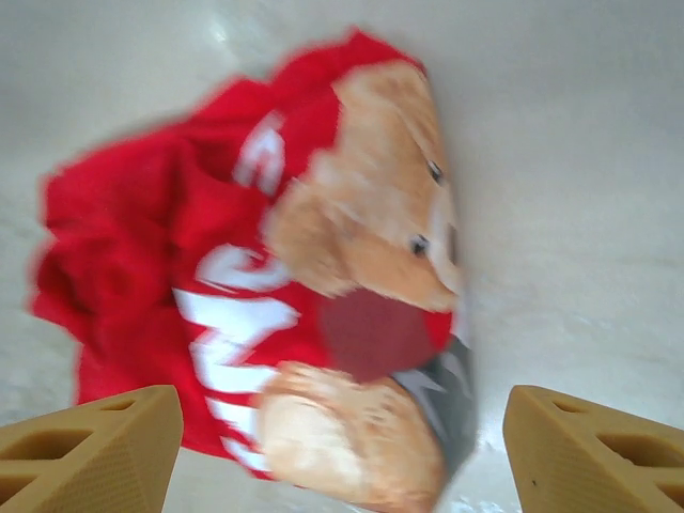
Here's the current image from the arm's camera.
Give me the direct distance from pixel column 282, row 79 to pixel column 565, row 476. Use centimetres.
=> 21.9
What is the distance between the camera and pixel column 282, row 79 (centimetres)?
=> 23.0
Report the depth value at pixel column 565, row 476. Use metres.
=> 0.071
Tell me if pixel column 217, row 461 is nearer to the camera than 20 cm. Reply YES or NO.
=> NO
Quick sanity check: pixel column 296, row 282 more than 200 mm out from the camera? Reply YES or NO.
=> NO
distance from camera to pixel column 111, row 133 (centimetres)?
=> 30.3
